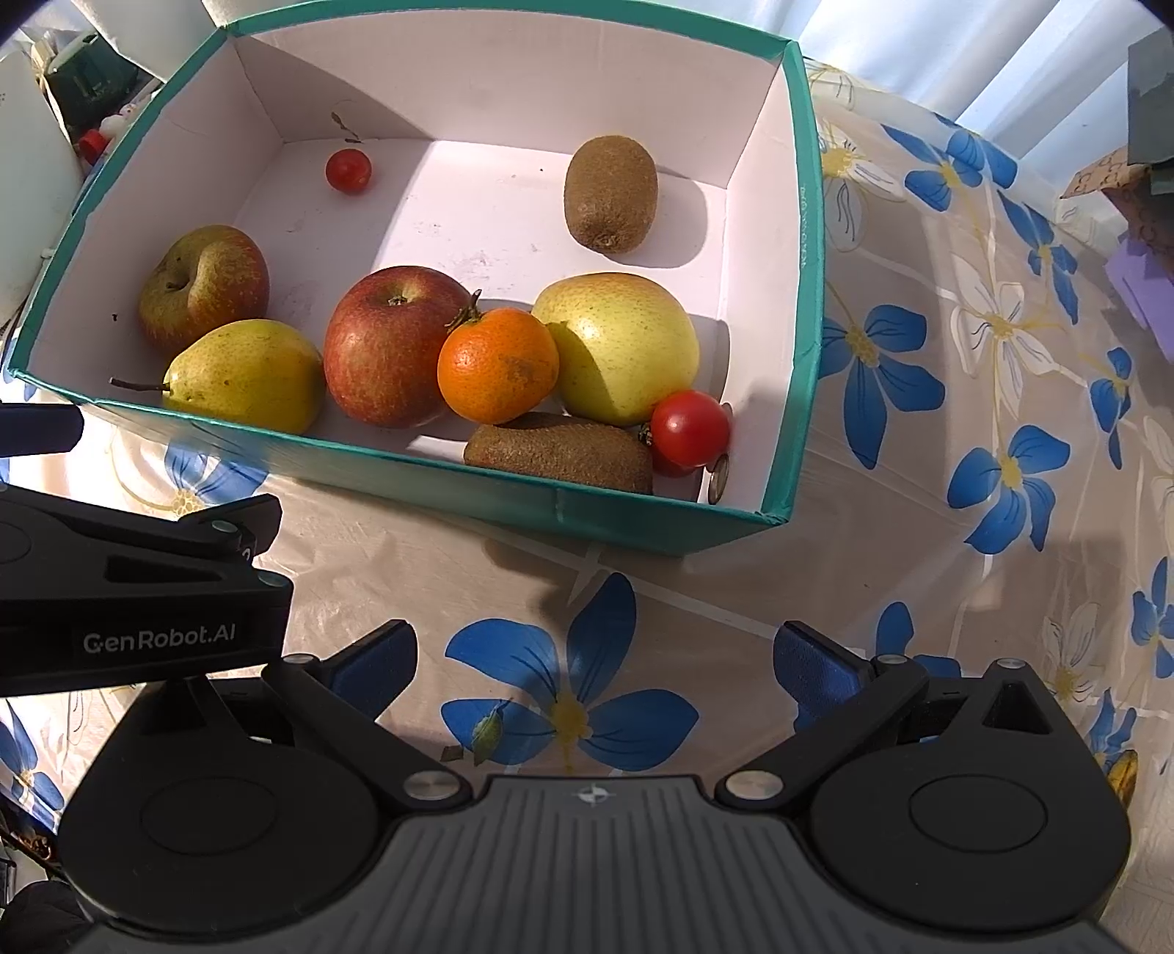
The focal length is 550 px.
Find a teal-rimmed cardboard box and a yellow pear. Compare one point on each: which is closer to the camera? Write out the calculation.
Teal-rimmed cardboard box: pixel (470, 107), depth ≈ 22.7 cm
Yellow pear: pixel (625, 339), depth ≈ 18.2 cm
Comparison: 18.2 < 22.7
Closer: yellow pear
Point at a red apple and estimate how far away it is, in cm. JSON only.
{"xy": [389, 326], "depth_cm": 17.4}
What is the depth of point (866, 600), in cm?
22.8
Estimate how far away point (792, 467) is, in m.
0.123
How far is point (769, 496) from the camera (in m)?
0.129
